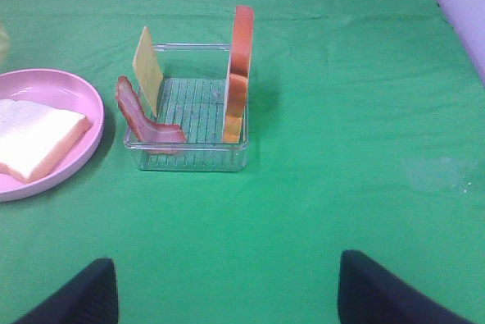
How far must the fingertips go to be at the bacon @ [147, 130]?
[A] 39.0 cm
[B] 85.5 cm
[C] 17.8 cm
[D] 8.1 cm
A

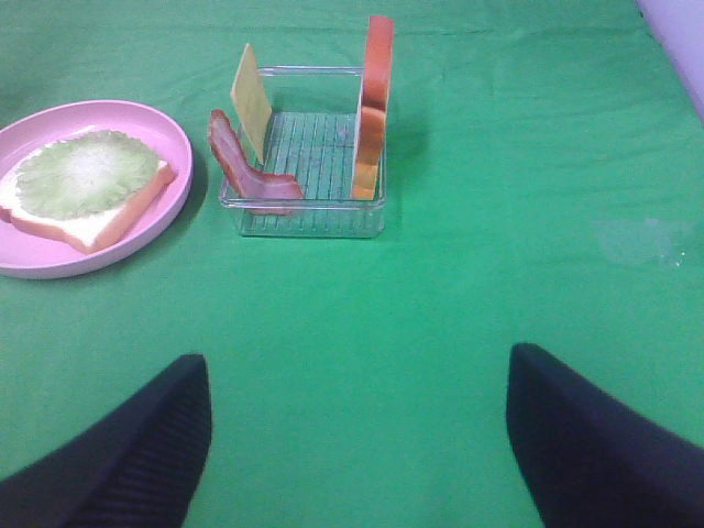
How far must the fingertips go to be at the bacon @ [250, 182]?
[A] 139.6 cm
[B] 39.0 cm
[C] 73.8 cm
B

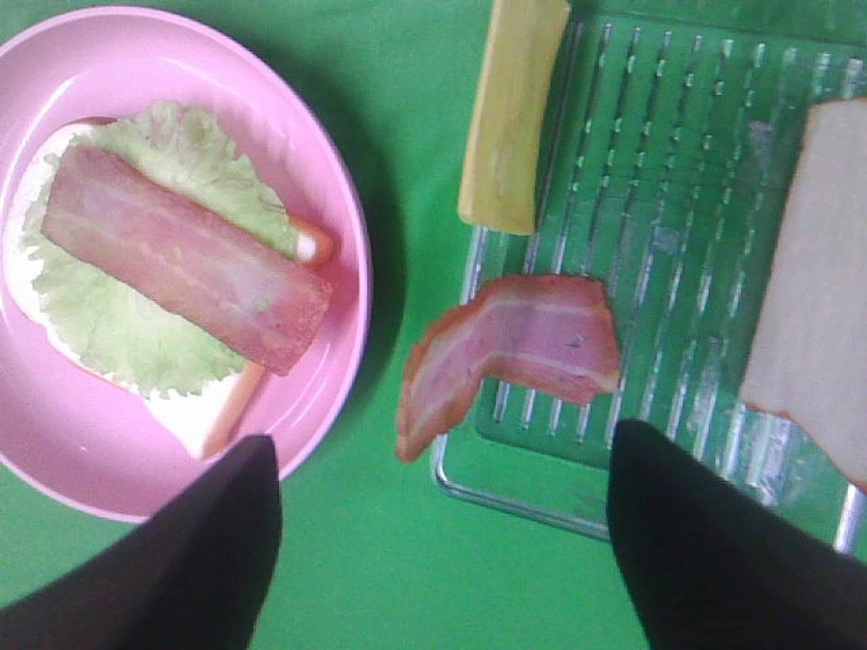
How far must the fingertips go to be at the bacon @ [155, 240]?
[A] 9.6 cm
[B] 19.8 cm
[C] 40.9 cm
B

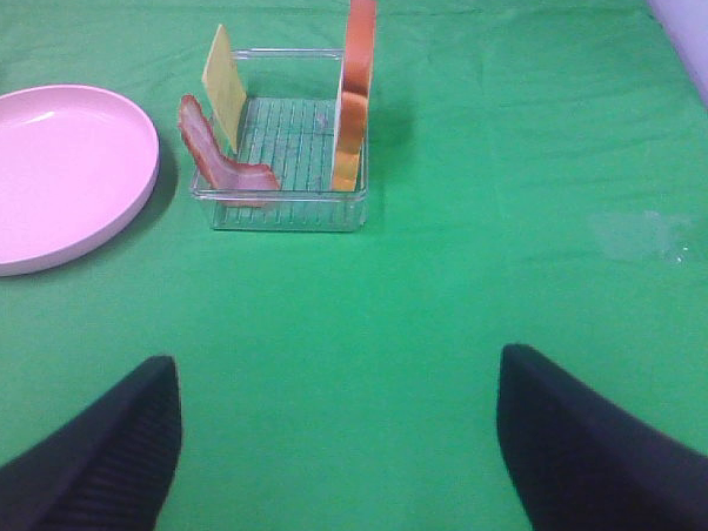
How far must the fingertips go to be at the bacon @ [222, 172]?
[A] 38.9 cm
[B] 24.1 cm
A

